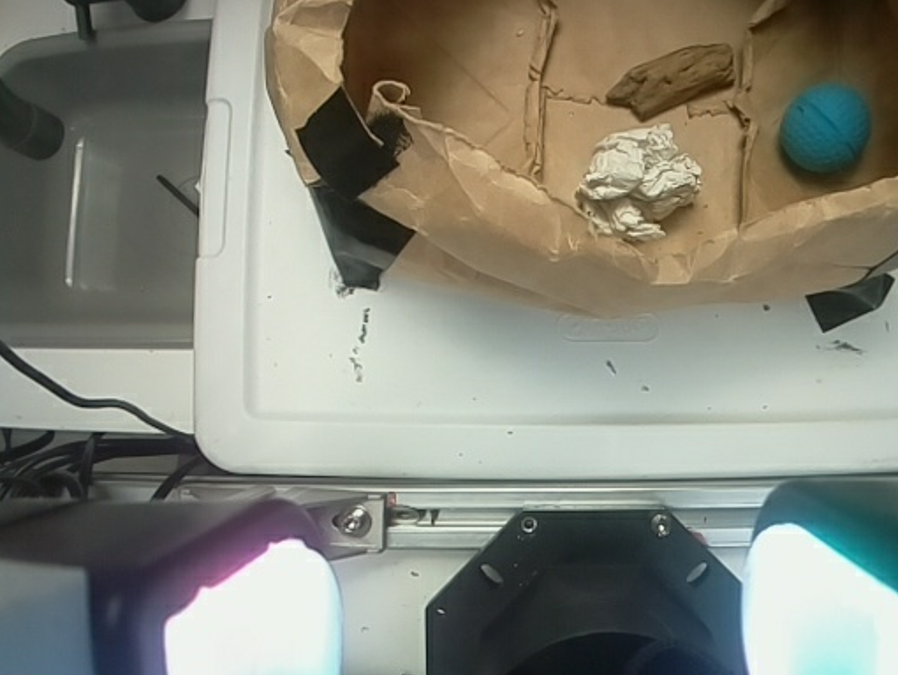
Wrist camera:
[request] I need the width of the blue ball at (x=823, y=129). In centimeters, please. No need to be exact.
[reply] around 4 cm
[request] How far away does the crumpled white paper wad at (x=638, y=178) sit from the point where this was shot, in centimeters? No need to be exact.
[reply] around 25 cm
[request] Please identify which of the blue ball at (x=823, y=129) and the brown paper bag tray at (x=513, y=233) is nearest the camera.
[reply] the brown paper bag tray
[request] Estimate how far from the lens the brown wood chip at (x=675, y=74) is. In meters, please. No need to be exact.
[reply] around 0.28 m
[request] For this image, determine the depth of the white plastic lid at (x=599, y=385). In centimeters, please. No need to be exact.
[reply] around 28 cm
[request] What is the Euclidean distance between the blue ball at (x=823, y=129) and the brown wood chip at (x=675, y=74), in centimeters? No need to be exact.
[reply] around 7 cm
